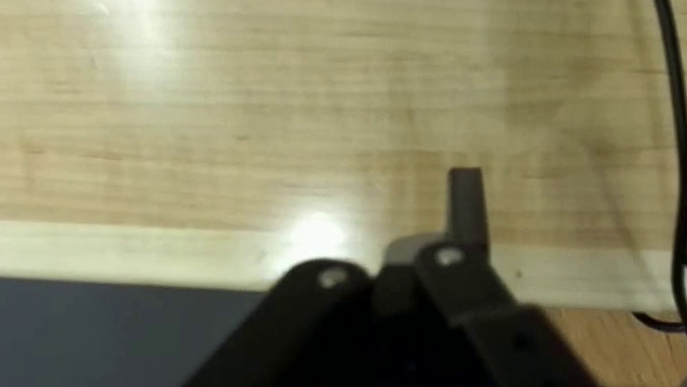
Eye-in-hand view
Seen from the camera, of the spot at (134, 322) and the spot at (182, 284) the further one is the spot at (134, 322).
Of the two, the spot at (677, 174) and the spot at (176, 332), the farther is the spot at (176, 332).
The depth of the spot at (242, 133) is 21.3 centimetres.
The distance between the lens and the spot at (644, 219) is 19.4 centimetres.
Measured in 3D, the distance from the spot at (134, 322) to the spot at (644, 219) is 145.4 centimetres.
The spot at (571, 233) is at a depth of 20.1 centimetres.
